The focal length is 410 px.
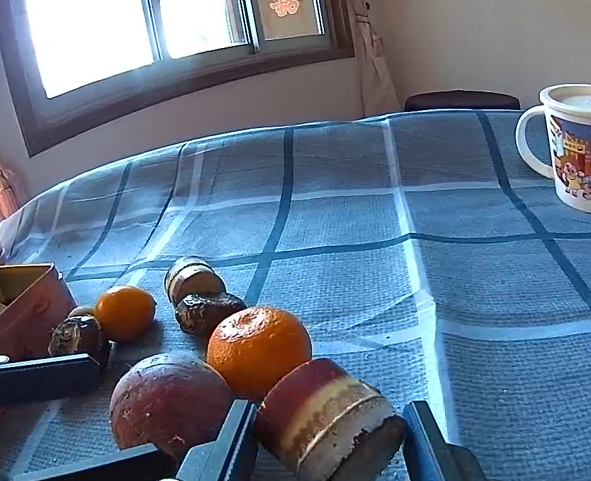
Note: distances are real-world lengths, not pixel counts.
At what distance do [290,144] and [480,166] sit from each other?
0.646 ft

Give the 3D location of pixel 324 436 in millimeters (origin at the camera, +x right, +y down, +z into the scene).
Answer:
(7, 47, 90)

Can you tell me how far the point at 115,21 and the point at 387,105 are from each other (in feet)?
5.228

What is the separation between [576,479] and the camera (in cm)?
10.4

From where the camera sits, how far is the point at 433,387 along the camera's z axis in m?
0.156

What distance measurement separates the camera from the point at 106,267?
0.358 metres

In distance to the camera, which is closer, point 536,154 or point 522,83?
point 536,154

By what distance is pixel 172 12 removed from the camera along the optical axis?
4.805 feet

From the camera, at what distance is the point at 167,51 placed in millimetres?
1438

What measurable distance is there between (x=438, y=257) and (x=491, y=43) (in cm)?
234.0

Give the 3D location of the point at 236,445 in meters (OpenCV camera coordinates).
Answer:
(-0.015, 0.050, 0.092)

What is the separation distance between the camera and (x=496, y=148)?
369mm

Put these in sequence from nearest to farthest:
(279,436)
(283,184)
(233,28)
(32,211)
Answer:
(279,436) < (283,184) < (32,211) < (233,28)

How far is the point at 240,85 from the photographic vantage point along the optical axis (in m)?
1.692

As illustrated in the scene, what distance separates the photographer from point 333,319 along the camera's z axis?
0.222m

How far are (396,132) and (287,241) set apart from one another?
178mm

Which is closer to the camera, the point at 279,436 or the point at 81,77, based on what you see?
the point at 279,436

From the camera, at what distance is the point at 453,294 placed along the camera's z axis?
0.707 ft

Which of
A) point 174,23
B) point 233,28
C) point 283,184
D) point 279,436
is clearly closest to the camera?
point 279,436

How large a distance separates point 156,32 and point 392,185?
1423mm

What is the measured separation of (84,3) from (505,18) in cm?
207.4

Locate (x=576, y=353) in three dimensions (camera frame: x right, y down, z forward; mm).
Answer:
(137, 50, 160)
